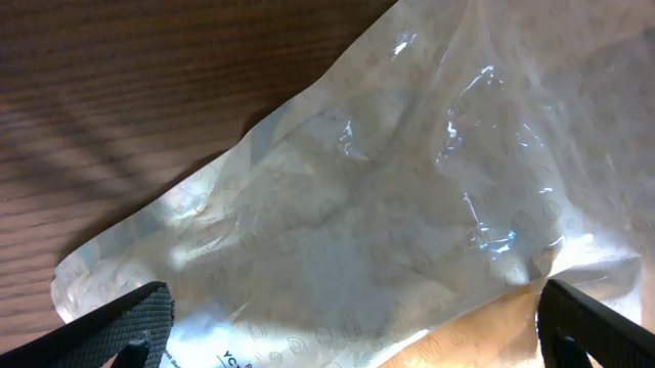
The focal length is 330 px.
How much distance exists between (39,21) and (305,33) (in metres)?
0.074

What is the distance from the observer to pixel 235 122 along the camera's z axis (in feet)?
0.360

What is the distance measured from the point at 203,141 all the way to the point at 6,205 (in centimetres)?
7.2

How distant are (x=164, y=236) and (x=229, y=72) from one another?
61 millimetres

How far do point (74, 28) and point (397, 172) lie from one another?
102mm

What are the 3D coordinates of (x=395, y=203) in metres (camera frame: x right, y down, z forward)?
(0.020, 0.006, 0.102)

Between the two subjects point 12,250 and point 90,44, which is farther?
point 12,250

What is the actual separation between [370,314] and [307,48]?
3.35 inches

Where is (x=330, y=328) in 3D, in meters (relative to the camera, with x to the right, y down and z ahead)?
(0.000, 0.045, 0.105)

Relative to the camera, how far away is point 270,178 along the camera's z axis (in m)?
0.106

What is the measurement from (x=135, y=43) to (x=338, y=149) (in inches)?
2.65

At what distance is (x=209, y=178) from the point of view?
0.110m

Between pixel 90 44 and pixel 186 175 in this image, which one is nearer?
pixel 90 44

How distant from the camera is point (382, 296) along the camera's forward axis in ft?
0.340

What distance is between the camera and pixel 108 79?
10.0cm

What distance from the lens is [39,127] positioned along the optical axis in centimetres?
10.3

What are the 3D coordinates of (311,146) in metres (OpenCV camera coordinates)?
(-0.005, -0.012, 0.102)

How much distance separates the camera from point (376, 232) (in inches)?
4.08

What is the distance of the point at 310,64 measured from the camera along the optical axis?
0.344ft

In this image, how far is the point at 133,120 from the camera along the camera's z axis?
106 millimetres
